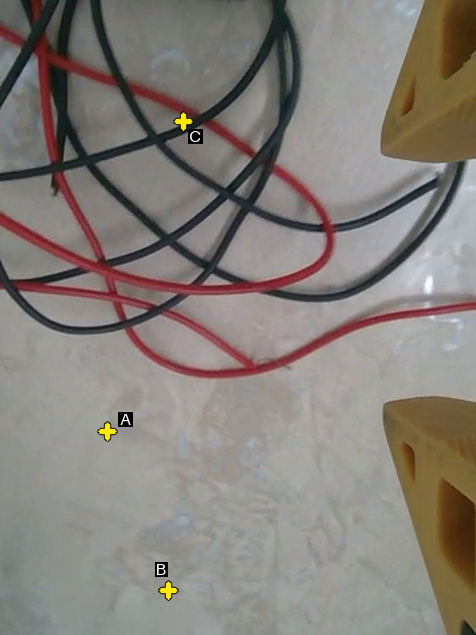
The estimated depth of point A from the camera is 249 mm.
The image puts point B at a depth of 306 mm.
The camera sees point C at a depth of 179 mm.
